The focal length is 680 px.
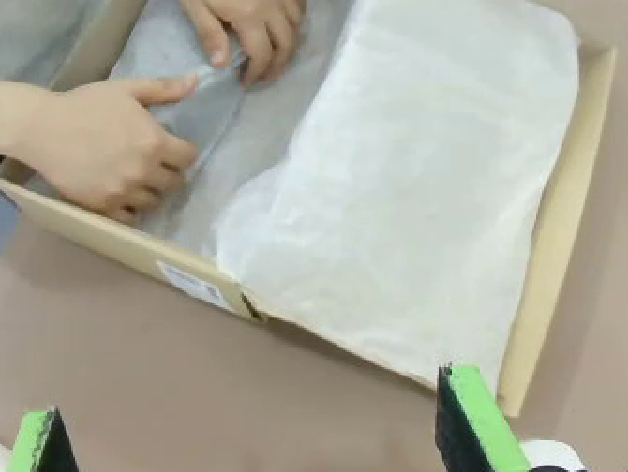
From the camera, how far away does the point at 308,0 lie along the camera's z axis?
0.644m

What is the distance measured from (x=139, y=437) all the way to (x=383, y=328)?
0.218 m

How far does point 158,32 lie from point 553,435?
1.543 ft

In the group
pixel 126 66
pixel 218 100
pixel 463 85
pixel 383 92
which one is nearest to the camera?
pixel 383 92

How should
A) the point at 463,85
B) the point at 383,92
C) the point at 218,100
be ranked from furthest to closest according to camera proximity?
the point at 218,100
the point at 463,85
the point at 383,92

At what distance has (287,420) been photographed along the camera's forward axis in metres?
0.518

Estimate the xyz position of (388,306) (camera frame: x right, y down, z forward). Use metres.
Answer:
(0.053, 0.049, 0.471)

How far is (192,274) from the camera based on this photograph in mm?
456

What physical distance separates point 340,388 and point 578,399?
0.190 m

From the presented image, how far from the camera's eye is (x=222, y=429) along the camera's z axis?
51.8 cm

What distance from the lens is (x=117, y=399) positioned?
533mm

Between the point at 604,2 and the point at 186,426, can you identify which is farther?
the point at 604,2

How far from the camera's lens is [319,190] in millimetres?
454

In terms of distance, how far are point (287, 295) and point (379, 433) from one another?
0.152 meters

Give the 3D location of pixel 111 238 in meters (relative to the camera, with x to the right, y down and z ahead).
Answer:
(-0.145, 0.003, 0.474)

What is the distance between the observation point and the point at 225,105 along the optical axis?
0.612 m

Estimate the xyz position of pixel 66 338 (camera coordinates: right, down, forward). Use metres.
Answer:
(-0.210, 0.090, 0.554)

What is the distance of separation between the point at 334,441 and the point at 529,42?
36.3cm

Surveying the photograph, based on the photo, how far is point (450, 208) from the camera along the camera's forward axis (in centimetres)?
50.6

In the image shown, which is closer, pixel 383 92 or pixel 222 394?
pixel 383 92

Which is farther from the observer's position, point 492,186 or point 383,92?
point 492,186

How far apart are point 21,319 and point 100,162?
0.188 metres

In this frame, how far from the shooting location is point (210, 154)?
0.598 metres
